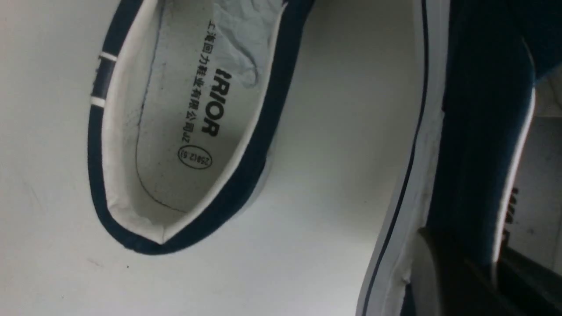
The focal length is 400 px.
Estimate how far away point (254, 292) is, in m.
0.221
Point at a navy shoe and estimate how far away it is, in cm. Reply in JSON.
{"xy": [182, 126], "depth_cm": 19.6}
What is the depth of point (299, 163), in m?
0.212
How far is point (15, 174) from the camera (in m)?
0.222
